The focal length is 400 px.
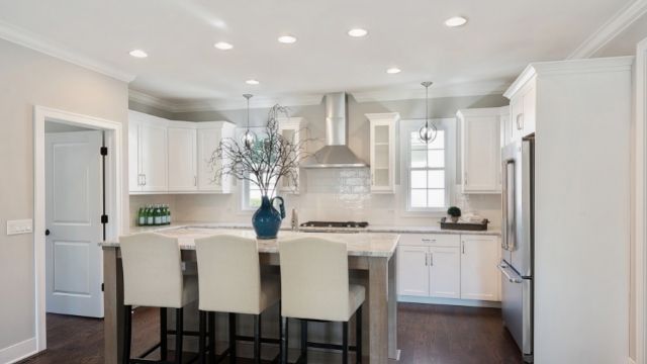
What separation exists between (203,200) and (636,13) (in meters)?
5.38

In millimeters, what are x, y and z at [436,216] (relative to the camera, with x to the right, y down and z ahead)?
(1482, 458, 5246)

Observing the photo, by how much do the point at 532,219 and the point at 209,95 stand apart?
14.0 ft

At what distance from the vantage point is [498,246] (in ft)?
15.0

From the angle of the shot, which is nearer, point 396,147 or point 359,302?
point 359,302

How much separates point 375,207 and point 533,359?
267 cm

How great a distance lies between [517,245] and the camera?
11.0 ft

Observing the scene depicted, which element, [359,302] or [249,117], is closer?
[359,302]

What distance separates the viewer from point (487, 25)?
123 inches

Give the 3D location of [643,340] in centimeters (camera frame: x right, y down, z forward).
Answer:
(218, 108, 272)

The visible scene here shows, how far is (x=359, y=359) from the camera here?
293 centimetres

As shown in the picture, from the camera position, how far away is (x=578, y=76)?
9.86 feet

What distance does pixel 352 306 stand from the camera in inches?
104

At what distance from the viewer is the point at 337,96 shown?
529cm

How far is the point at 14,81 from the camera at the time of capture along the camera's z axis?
3.25 m

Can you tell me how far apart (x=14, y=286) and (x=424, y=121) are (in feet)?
15.2

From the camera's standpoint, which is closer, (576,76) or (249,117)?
(576,76)

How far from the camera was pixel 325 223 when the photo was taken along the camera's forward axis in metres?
5.32

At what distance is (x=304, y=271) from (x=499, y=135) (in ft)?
10.7

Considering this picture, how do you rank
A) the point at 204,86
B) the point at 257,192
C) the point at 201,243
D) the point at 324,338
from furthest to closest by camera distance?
the point at 257,192 > the point at 204,86 > the point at 324,338 > the point at 201,243

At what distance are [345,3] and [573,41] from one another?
7.12ft

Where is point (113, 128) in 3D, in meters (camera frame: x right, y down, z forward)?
(-2.24, -0.57, 4.27)

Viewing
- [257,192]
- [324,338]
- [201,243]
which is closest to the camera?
[201,243]
